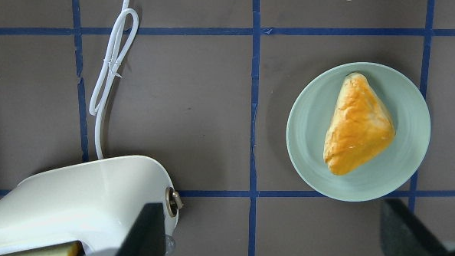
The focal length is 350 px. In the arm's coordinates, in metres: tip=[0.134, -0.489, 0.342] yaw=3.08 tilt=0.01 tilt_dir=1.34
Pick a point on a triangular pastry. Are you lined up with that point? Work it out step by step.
Triangular pastry: pixel (360, 132)
Spot straight below the gripper: (253, 95)
Gap right in the picture ≈ 0.136 m
Gap up in the picture ≈ -0.044 m
Picture right, in the arm's axes = (cos(yaw), sin(yaw)) = (cos(3.08), sin(3.08)) = (-0.998, 0.062)
Picture up, in the arm's axes = (-sin(yaw), cos(yaw)) = (-0.062, -0.998)
Move = gap right * picture right + gap up * picture up = 0.136 * (-0.998, 0.062) + (-0.044) * (-0.062, -0.998) = (-0.133, 0.052) m
Target = tip + move = (0.134, -0.489) + (-0.133, 0.052) = (0.001, -0.437) m
Distance to move = sqrt((-0.133)^2 + 0.052^2) = 0.143 m
Lined up (within 0.02 m)? 0.143 >= 0.02, so no
